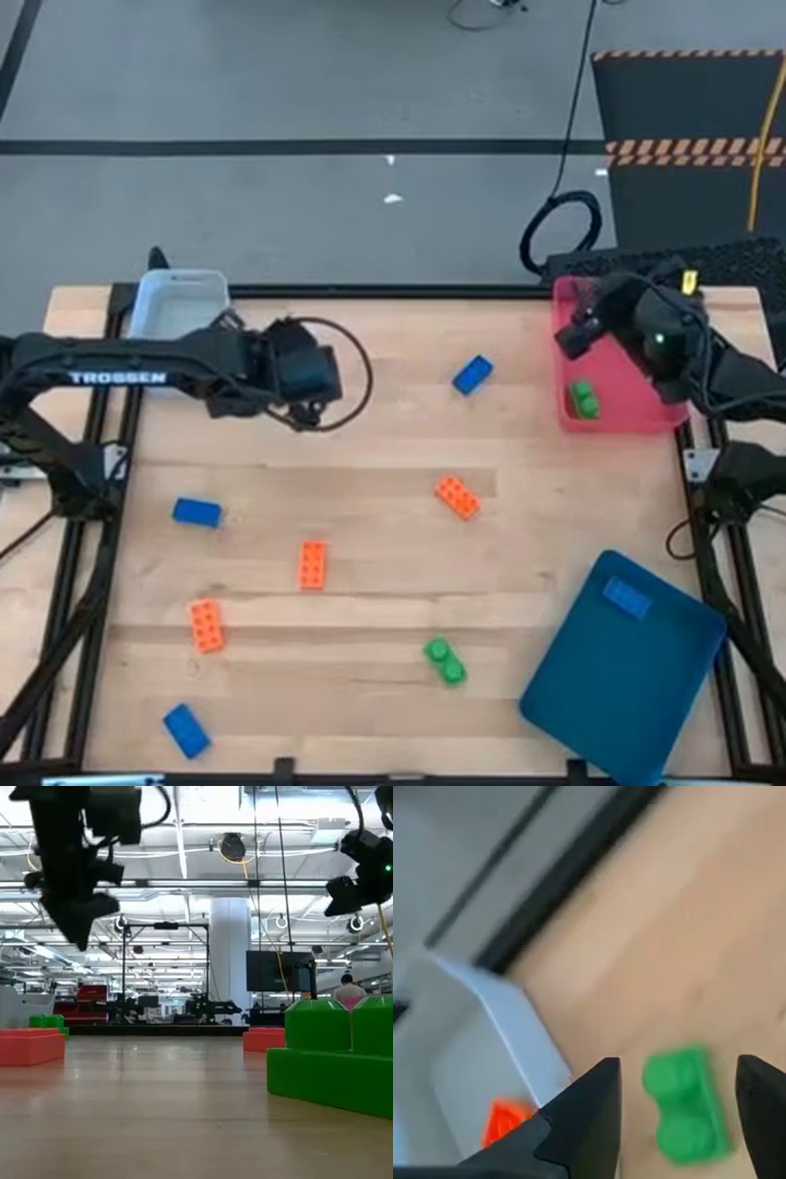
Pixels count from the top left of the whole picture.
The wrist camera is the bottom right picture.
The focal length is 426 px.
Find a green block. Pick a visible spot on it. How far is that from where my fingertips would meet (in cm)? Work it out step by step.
Where the fingertips would meet: at (679, 1076), depth ~ 11.0 cm
Green block: at (687, 1107), depth ~ 22.3 cm
Forward = object depth - fingertip depth = 22.3 - 11.0 = 11.3 cm
Right of the fingertips ~ 1.5 cm
Down from the fingertips ~ 3.6 cm
Straight-line distance = sqrt(forward**2 + right**2 + down**2) = sqrt(11.3**2 + 1.5**2 + 3.6**2) = 12.0 cm
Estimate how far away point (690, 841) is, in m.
0.273
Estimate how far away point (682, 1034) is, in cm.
25.8
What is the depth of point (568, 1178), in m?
0.058
